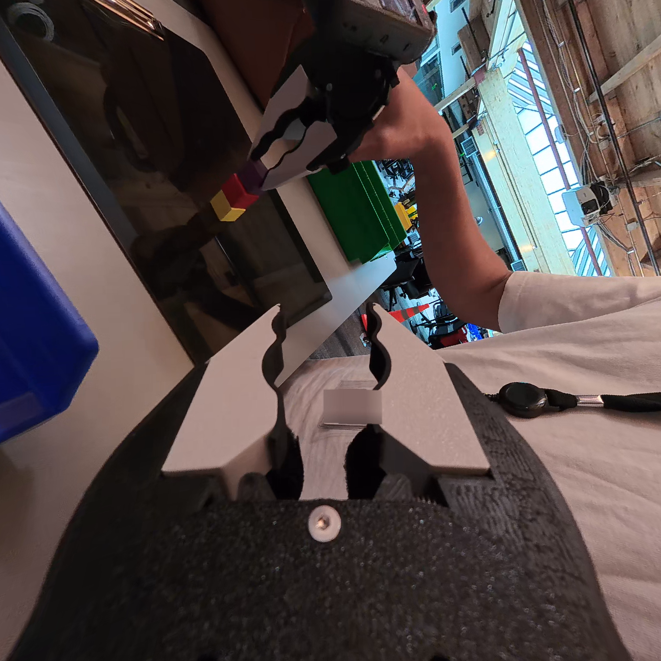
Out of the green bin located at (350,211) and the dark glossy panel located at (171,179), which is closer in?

the dark glossy panel

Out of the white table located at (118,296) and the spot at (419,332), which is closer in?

the white table located at (118,296)

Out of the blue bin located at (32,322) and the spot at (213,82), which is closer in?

the blue bin located at (32,322)

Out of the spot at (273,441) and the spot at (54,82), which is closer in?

the spot at (273,441)

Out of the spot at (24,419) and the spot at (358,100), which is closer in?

the spot at (24,419)

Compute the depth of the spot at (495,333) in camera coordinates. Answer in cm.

402.4 cm

